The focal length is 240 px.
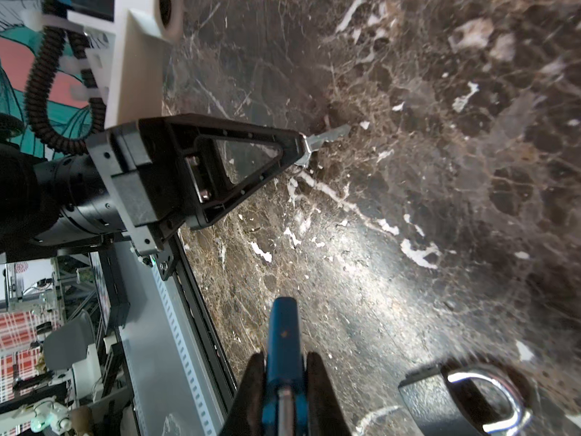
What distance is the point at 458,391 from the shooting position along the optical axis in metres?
0.13

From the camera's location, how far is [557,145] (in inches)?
4.06

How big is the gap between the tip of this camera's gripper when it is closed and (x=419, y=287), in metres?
0.09

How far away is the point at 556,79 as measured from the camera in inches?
4.06

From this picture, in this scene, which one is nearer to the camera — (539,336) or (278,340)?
(278,340)

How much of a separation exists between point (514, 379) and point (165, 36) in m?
0.24

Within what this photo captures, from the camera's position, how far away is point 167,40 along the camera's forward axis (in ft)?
0.47

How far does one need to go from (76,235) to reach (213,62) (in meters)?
0.21

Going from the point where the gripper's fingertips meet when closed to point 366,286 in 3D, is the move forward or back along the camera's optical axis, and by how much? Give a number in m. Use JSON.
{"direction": "forward", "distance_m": 0.068}

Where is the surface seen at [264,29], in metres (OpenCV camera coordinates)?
(-0.023, -0.149, 0.212)

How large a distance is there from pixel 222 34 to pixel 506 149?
10.32 inches

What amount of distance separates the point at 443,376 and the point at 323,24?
0.701 feet

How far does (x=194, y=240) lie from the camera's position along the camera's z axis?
0.32 m

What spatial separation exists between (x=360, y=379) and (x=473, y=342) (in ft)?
0.25

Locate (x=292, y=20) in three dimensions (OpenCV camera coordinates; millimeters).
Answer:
(1, -141, 191)

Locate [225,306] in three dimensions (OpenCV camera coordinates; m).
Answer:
(-0.076, 0.098, 0.280)

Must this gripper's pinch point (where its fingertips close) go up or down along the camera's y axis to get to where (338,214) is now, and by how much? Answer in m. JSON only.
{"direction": "up", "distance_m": 0.055}

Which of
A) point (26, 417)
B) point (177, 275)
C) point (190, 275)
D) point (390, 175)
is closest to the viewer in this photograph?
point (390, 175)

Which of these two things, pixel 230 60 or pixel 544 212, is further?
pixel 230 60

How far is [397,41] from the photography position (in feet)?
0.46

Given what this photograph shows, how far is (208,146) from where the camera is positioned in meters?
0.16

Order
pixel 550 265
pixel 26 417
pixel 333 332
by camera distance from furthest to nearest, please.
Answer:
1. pixel 26 417
2. pixel 333 332
3. pixel 550 265

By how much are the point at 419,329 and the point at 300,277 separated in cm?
8.9

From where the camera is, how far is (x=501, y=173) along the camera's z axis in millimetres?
115

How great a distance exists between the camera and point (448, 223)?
129mm

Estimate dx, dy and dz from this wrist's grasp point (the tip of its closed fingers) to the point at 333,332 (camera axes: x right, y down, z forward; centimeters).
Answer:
(3.6, 2.6, 8.8)

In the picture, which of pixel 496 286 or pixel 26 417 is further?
pixel 26 417
